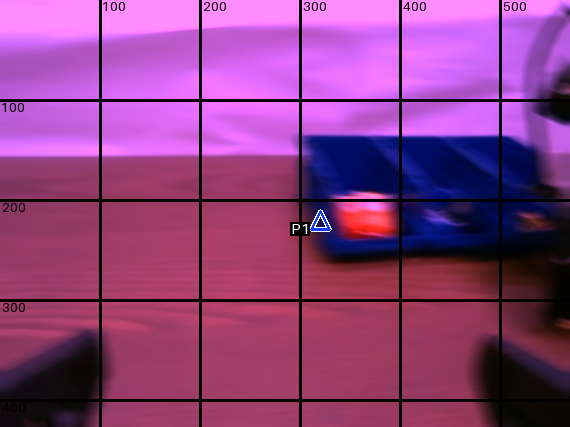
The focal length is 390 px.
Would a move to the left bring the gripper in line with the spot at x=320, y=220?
No.
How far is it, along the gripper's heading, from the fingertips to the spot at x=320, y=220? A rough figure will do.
Still 0.30 metres.
